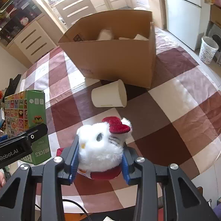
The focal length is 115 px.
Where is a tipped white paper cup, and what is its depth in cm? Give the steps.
Pixel: (110, 95)
Edges: (108, 83), (109, 107)
Apparent size = √((109 − 108)² + (107 − 83)²) = 24 px
Physical size ≈ 5.8 cm
Depth = focal length × physical size / apparent size = 115 × 5.8 / 24 = 27.8 cm
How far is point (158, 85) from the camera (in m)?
0.288
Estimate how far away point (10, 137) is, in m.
0.154
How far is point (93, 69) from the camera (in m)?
0.318
